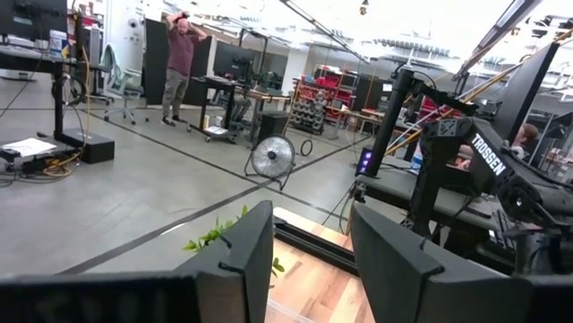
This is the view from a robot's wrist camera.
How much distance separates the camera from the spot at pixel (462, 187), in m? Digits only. 1.084
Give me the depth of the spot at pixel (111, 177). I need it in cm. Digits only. 270.3
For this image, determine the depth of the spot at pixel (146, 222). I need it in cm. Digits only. 216.5
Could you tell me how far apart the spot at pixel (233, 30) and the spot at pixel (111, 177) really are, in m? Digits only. 3.786
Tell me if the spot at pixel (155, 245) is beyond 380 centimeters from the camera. No.
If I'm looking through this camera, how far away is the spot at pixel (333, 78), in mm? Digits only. 5203
